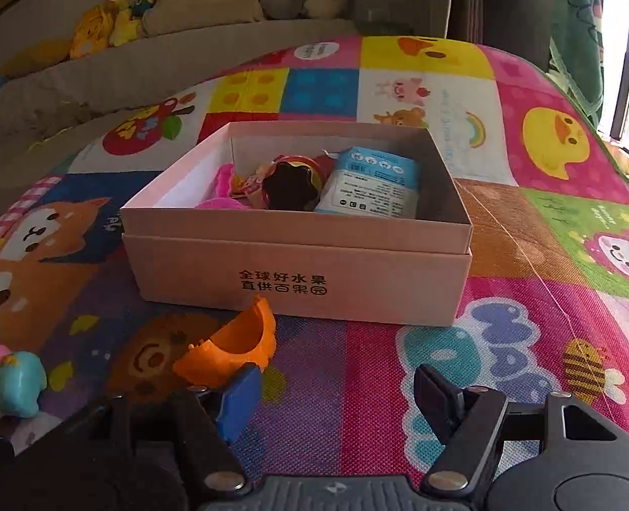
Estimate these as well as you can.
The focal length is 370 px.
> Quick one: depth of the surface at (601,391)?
15.7cm
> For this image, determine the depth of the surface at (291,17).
108.1cm
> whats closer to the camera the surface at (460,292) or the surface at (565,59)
the surface at (460,292)
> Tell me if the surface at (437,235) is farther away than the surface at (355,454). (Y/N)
Y
